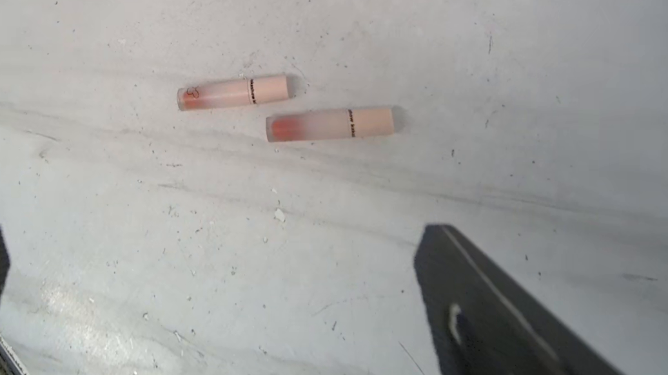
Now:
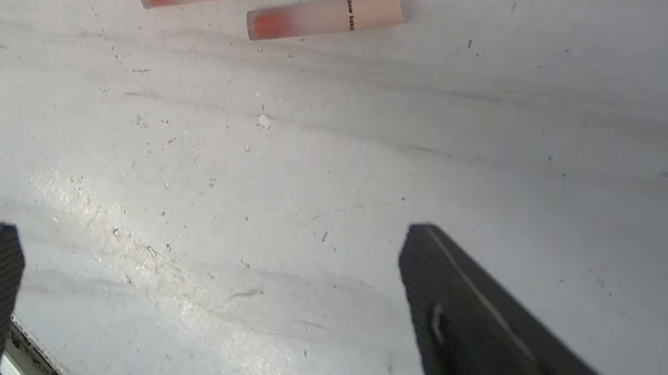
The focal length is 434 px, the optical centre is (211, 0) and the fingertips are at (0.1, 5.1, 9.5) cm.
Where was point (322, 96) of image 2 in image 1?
[330, 194]
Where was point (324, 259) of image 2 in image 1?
[334, 348]
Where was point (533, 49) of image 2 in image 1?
[505, 160]
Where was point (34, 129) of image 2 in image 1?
[77, 214]
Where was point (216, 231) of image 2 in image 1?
[236, 318]
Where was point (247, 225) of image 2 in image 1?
[264, 313]
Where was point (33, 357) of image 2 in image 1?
out of view
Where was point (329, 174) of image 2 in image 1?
[337, 266]
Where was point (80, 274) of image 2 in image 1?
[110, 357]
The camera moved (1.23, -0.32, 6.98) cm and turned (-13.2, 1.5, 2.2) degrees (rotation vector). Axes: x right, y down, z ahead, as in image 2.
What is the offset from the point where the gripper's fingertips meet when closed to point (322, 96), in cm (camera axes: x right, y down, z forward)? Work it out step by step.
Match in image 1: (330, 194)
Lens distortion: small, but non-square pixels can throw off triangulation
Estimated depth ≈ 26.9 cm
Right of the camera ≈ 6.9 cm
Down from the camera ≈ 5.5 cm
Offset = (right, down, depth) − fingertips = (6.9, 5.5, 26.9) − (0.1, 5.1, 9.5) = (6.8, 0.4, 17.4) cm
Between the fingers? no
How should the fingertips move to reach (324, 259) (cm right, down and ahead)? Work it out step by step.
Match in image 1: (334, 348)
Lens distortion: small, but non-square pixels can throw off triangulation
Estimated depth ≈ 24.5 cm
Right of the camera ≈ 6.4 cm
Down from the camera ≈ 13.7 cm
Offset = (right, down, depth) − fingertips = (6.4, 13.7, 24.5) − (0.1, 5.1, 9.5) = (6.3, 8.6, 15.0) cm
Between the fingers? no
